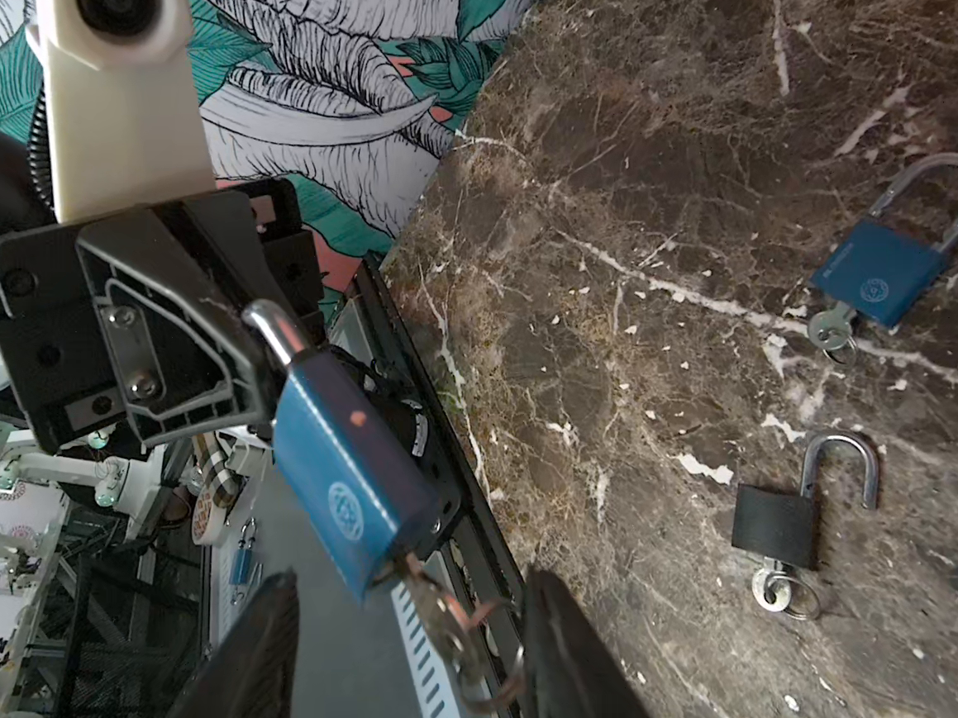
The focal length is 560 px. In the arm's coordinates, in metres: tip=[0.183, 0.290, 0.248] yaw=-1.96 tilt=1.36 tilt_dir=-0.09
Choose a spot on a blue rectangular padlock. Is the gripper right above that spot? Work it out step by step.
Blue rectangular padlock: at (881, 267)
Where the gripper would land: (928, 713)
Error right in the image ≈ 0.069 m (as if seen from straight overhead; perspective puts the point's pixel left of the landing spot)
Error up in the image ≈ 0.144 m
Image right, in the arm's axes = (cos(yaw), sin(yaw)) = (cos(-1.96), sin(-1.96)) = (-0.379, -0.925)
Image up, in the arm's axes = (-sin(yaw), cos(yaw)) = (0.925, -0.379)
Move = error right · image right + error up · image up = 0.069 · (-0.379, -0.925) + 0.144 · (0.925, -0.379) = (0.107, -0.118) m
New position = tip + move = (0.183, 0.290) + (0.107, -0.118) = (0.290, 0.172) m
Distance to move = √(0.107² + (-0.118)²) = 0.159 m
Lined up (within 0.02 m)? 0.159 ≥ 0.02, so no
